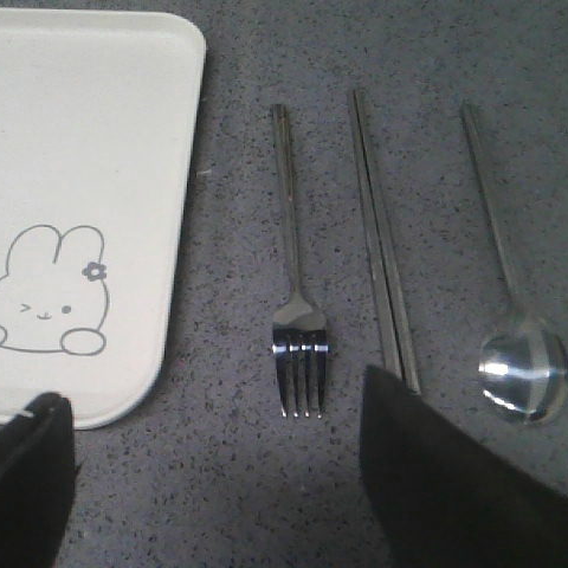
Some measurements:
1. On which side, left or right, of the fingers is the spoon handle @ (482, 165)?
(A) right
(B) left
A
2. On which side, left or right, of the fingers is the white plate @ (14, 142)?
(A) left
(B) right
A
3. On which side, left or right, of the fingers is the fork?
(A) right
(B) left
A
